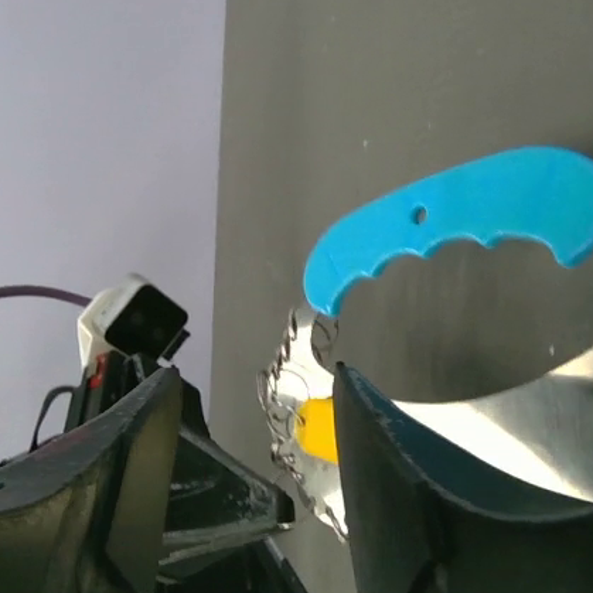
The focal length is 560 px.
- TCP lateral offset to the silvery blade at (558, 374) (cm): right by 9.1
